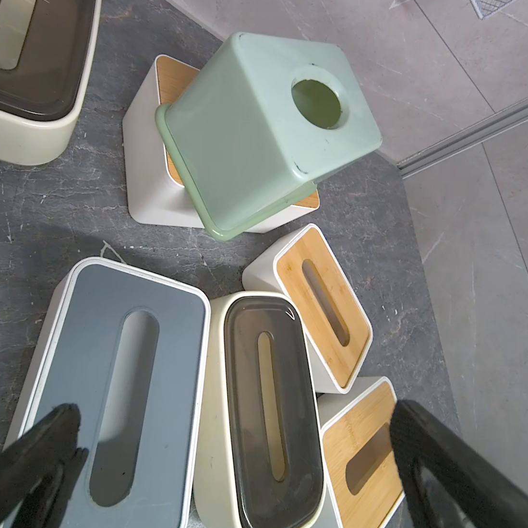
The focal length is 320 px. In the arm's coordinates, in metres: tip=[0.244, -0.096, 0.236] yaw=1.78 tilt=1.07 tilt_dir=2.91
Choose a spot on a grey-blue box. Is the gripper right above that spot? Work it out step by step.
Grey-blue box: pixel (122, 390)
Where the gripper would land: (64, 414)
Offset right in the picture ≈ 0.025 m
Offset up in the picture ≈ 0.015 m
Picture right, in the arm's axes = (cos(yaw), sin(yaw)) = (cos(1.78), sin(1.78)) = (-0.208, 0.978)
Picture up, in the arm's axes = (-sin(yaw), cos(yaw)) = (-0.978, -0.208)
Move = offset right × picture right + offset up × picture up = 0.025 × (-0.208, 0.978) + 0.015 × (-0.978, -0.208) = (-0.020, 0.021) m
Goal = tip + move = (0.244, -0.096) + (-0.020, 0.021) = (0.224, -0.075) m
Distance to move = √((-0.020)² + 0.021²) = 0.029 m
Lined up (within 0.02 m)? 0.029 ≥ 0.02, so no
